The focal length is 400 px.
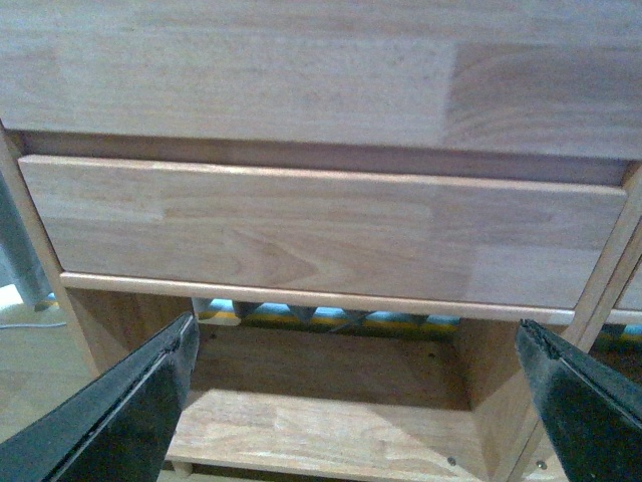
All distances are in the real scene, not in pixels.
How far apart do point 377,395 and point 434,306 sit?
1.295 feet

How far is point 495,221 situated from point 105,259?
1.284ft

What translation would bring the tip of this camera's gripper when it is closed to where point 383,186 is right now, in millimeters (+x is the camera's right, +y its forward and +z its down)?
(46, 248, -74)

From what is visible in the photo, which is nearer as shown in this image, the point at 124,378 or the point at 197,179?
the point at 124,378

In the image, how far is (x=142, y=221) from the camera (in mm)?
392

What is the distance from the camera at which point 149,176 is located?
0.367 meters

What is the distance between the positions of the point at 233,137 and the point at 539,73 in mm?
241

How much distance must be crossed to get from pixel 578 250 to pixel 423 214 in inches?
5.85

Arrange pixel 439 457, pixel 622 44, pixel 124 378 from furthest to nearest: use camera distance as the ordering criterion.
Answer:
pixel 439 457 → pixel 622 44 → pixel 124 378

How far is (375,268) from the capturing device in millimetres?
396

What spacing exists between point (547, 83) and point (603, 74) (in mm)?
38

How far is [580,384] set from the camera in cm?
8.0

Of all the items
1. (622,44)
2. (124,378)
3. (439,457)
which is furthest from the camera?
(439,457)

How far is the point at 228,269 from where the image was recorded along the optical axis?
414mm

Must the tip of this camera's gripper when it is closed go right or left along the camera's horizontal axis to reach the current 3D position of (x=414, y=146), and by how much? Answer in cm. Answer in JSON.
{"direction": "right", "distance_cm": 6.8}

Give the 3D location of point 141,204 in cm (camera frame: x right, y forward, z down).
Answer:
(-17.2, 38.3, -4.1)

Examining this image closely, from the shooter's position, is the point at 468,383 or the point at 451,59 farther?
the point at 468,383

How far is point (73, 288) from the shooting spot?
17.96 inches

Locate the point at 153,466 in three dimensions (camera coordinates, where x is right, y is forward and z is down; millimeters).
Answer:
(-35, 83, 46)

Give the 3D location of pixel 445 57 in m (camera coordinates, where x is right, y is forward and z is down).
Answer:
(0.091, 0.289, -0.137)

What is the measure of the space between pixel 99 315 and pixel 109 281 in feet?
0.312

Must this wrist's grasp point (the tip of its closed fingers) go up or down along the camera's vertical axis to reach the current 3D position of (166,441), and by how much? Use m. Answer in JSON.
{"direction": "down", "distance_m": 0.021}

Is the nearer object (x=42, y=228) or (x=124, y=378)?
(x=124, y=378)

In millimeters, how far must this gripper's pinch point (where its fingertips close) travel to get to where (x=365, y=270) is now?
299

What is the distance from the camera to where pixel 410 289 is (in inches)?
15.95

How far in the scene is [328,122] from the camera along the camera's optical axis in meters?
0.323

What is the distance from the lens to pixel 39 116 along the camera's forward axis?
345 millimetres
